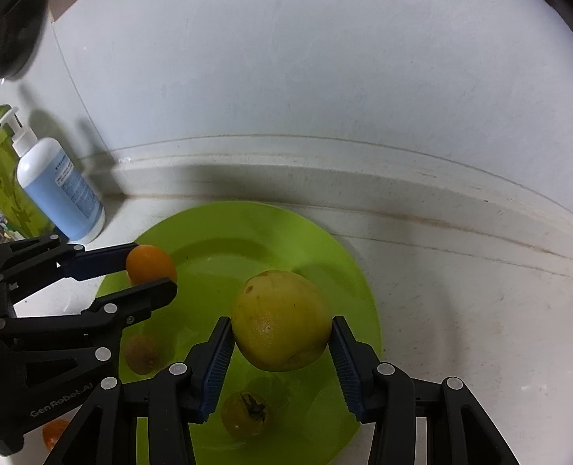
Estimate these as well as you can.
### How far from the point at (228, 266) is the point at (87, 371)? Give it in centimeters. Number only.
13

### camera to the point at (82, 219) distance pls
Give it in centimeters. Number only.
20

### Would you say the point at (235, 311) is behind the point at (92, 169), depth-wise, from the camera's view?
no

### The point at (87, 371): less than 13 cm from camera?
yes

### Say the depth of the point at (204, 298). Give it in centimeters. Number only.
17

